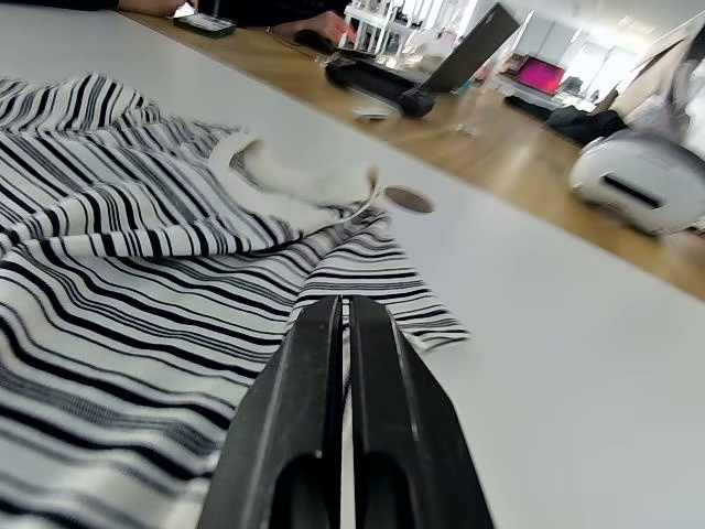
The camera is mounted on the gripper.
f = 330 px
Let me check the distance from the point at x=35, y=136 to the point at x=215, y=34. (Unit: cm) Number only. 52.1
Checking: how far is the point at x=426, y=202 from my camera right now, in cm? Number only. 31.8
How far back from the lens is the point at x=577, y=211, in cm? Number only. 45.7
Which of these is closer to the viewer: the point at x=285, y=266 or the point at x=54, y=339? point at x=54, y=339
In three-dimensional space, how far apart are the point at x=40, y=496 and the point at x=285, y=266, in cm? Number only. 12.9
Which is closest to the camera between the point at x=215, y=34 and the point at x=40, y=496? point at x=40, y=496
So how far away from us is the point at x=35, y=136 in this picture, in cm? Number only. 20.7
